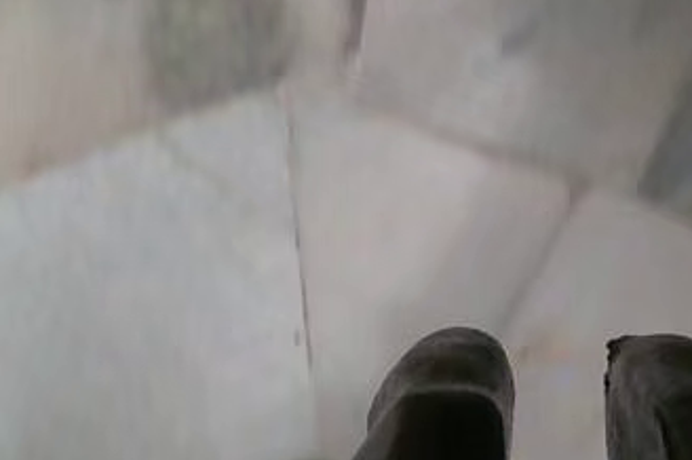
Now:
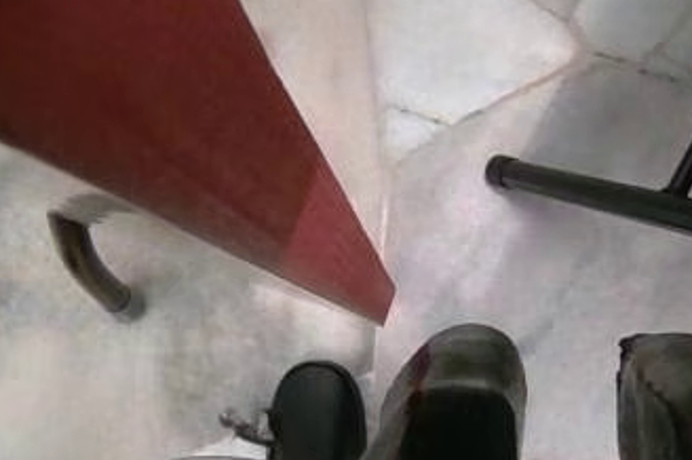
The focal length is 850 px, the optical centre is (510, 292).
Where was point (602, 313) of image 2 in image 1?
[588, 22]
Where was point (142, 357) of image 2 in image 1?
[129, 24]
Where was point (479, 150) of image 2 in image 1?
out of view
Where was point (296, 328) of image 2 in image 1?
[286, 8]
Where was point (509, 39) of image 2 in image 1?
out of view
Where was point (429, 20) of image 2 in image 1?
out of view
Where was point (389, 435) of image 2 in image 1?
on the gripper
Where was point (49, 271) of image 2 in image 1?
out of view
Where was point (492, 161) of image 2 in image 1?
out of view
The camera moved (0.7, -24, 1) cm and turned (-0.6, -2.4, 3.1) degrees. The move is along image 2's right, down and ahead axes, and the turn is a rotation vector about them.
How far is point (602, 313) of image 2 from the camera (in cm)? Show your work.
In image 1: (588, 22)
Lens distortion: small
Corrected for the turn = (588, 22) rotated by (0.6, 2.4, -3.1) degrees = (609, 6)
Parallax in y = 6 - 313 = -307 px
Pixels from centre = 6 - 292 = -286 px
Depth = (focal length · move down - pixels from centre · move ahead) / parallax = (850 · (-24) - (-286) · 1) / (-307) = (-20400 - (-286)) / (-307) = -20114 / (-307) = 65.5 cm
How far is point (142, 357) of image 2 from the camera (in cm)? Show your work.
In image 1: (129, 24)
Lens distortion: small
Corrected for the turn = (129, 24) rotated by (0.6, 2.4, -3.1) degrees = (156, 39)
Parallax in y = 39 - 357 = -318 px
Pixels from centre = 39 - 292 = -253 px
Depth = (focal length · move down - pixels from centre · move ahead) / parallax = (850 · (-24) - (-253) · 1) / (-318) = (-20400 - (-253)) / (-318) = -20147 / (-318) = 63.4 cm
